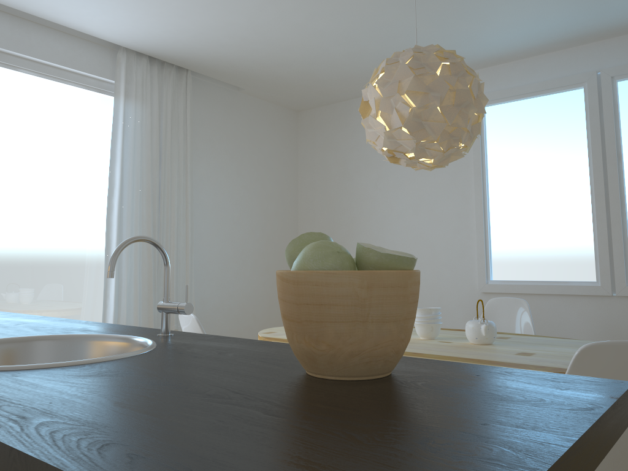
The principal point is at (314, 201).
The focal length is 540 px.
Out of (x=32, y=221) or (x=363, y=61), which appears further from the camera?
(x=363, y=61)

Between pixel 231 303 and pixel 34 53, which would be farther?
pixel 231 303

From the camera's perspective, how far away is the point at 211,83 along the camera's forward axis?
4.75 meters

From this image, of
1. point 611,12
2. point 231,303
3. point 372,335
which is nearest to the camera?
point 372,335

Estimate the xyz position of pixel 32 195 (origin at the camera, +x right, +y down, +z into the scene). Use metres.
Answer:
(-1.85, -0.03, 3.57)

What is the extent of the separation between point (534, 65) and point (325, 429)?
4.23 m

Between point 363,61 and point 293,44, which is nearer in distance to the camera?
point 293,44

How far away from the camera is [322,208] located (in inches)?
210

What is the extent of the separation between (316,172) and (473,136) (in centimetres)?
286

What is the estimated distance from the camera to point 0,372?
766 mm

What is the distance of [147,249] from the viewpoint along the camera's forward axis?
398 centimetres

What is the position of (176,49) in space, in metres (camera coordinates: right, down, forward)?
(-1.02, -1.13, 4.02)

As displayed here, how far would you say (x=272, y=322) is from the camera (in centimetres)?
510

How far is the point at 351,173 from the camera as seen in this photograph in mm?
5157

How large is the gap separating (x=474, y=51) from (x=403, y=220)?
153 cm

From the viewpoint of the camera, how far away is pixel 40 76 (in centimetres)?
365

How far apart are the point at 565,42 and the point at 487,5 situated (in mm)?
927

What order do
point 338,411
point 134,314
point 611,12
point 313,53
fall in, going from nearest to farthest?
1. point 338,411
2. point 611,12
3. point 134,314
4. point 313,53

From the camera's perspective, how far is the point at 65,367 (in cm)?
80

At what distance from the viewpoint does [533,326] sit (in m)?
3.31

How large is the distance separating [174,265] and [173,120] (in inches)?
45.3

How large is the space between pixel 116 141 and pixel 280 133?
1.86m

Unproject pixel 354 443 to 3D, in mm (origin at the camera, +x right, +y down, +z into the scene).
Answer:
(34, 202, 453)
